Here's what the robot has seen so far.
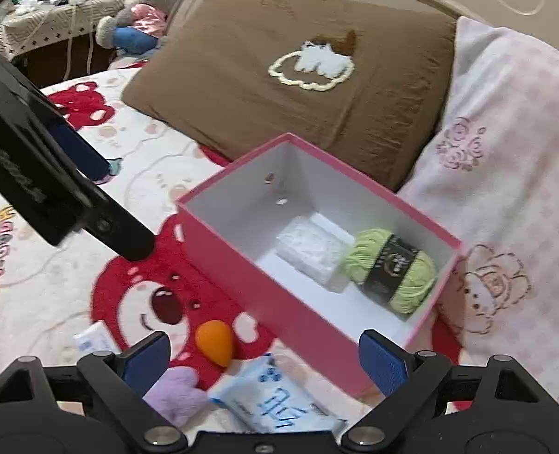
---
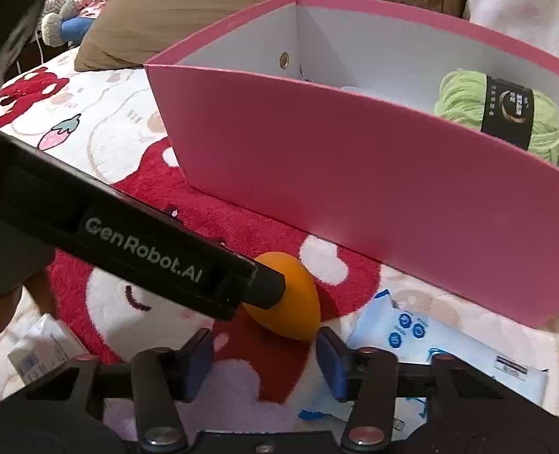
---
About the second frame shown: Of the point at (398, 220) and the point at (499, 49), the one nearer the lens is the point at (398, 220).
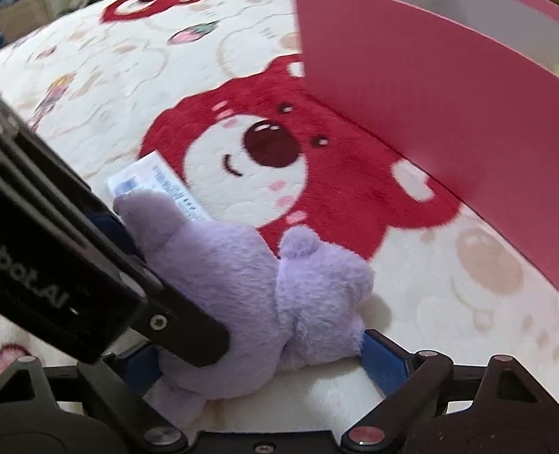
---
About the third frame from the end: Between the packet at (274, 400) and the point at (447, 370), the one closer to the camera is the point at (447, 370).
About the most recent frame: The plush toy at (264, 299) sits thirteen centimetres from the camera.
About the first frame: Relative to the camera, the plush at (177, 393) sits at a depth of thirty centimetres.
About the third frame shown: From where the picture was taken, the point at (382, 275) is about seventeen centimetres away.
